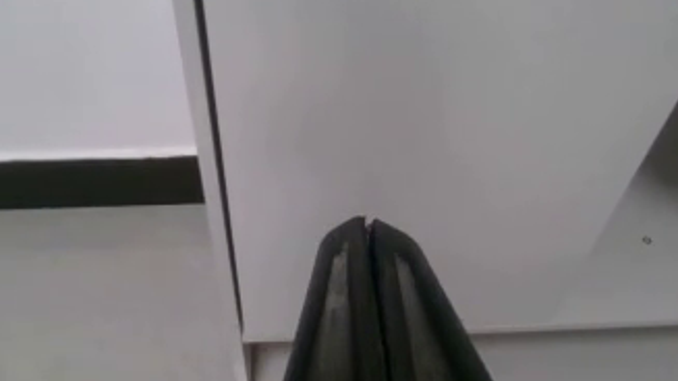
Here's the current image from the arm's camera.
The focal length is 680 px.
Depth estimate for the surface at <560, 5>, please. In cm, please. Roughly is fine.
Roughly 35 centimeters.
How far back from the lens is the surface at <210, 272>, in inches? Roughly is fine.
About 30 inches from the camera.
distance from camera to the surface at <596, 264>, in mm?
I'd estimate 623 millimeters.
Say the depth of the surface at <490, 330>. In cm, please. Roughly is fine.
The surface at <490, 330> sits about 58 centimeters away.
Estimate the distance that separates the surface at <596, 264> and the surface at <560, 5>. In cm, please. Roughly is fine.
About 34 centimeters, straight-line.
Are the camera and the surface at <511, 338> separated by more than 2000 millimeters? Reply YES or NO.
NO
